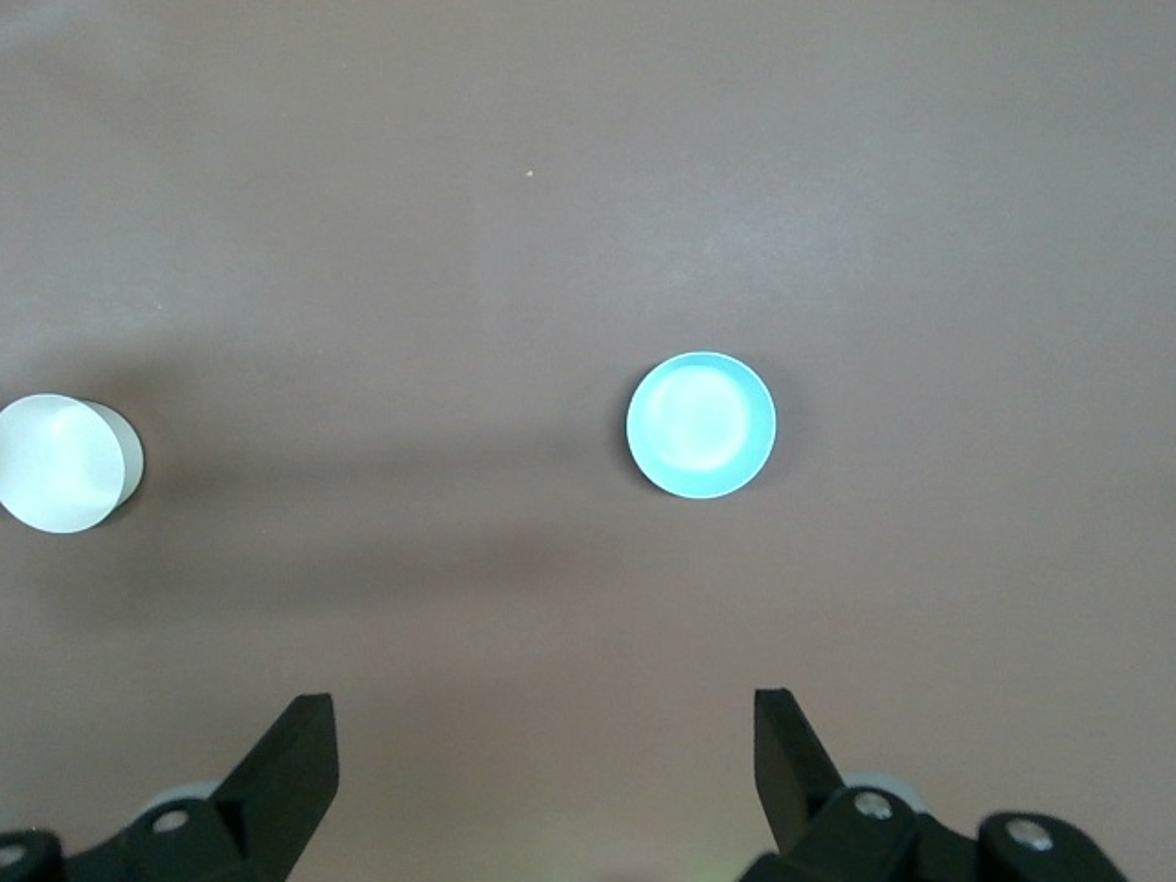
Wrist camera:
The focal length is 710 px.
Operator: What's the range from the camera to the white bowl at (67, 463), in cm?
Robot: The white bowl at (67, 463) appears at a camera distance of 59.8 cm.
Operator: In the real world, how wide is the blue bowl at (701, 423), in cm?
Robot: The breadth of the blue bowl at (701, 423) is about 12.3 cm.
